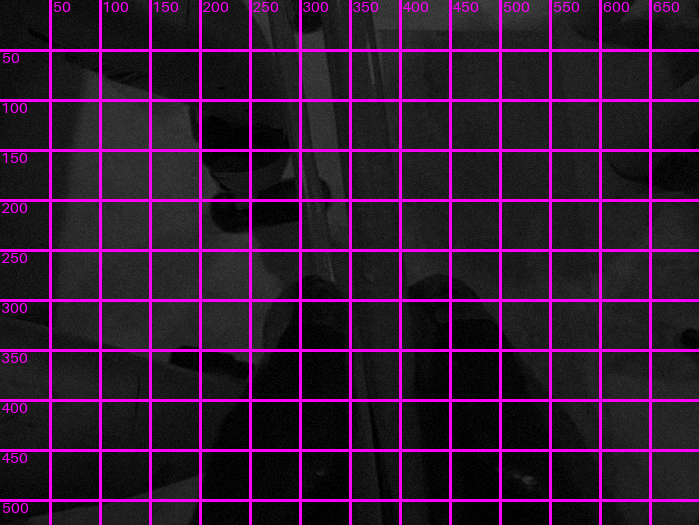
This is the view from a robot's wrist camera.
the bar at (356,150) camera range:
3.0 inches
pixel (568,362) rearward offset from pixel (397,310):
29.4 inches
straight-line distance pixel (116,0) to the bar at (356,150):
10.2 inches
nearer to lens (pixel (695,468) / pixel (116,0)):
Pixel (116,0)
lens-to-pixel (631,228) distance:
34.2 inches
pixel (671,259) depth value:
33.9 inches
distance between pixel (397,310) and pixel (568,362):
32.6 inches
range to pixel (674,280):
33.6 inches
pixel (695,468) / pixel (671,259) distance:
12.5 inches
